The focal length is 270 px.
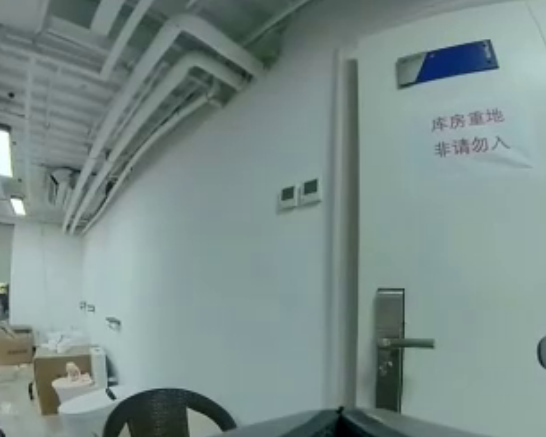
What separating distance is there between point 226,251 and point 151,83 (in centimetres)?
115.0

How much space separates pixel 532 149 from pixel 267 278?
0.951 metres

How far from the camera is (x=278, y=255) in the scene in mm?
1035

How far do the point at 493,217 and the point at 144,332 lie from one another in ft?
7.588

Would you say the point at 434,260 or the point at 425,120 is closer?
the point at 434,260

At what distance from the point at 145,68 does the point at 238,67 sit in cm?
49.4

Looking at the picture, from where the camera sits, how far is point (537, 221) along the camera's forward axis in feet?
1.364

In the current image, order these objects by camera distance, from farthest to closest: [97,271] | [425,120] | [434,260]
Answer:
[97,271] > [425,120] > [434,260]

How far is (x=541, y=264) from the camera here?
389 mm

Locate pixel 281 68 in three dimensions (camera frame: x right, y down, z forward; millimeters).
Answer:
(21, -748, 1327)

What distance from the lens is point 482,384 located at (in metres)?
0.401

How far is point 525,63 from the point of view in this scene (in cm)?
49.7

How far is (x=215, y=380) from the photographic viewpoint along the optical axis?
1194 millimetres

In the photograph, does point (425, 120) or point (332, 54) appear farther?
point (332, 54)

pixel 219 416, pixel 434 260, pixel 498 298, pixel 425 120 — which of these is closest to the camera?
pixel 498 298

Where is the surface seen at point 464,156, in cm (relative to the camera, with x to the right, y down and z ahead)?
(45.5, -17.3, 56.4)

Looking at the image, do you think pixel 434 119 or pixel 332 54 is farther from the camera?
pixel 332 54

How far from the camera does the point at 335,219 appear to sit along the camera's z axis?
0.845m

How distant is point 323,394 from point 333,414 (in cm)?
82.9

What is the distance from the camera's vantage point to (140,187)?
2.550 meters

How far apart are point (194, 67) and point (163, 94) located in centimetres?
30.0

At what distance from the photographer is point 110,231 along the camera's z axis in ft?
10.588

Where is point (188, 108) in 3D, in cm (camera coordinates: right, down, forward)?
(-53.5, -69.3, 172.1)
